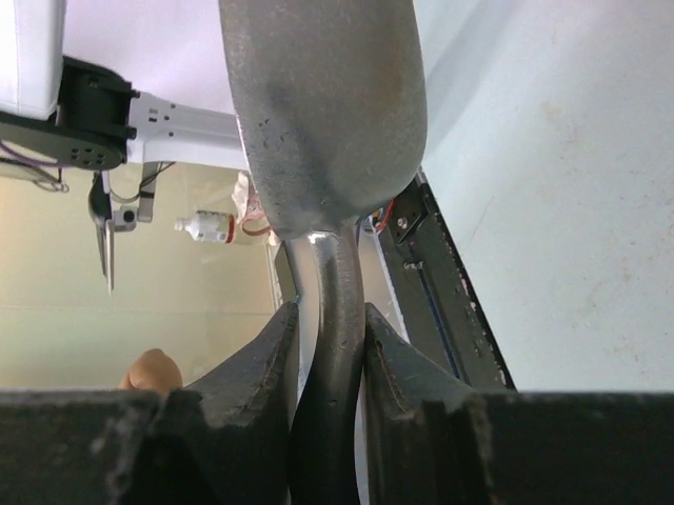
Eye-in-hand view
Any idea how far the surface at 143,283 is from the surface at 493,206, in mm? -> 1549 mm
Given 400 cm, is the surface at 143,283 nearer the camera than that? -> yes
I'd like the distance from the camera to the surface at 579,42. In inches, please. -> 15.2 in
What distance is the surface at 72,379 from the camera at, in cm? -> 194.5 cm
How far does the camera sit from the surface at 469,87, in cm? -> 51.0 cm
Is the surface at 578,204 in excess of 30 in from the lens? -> no
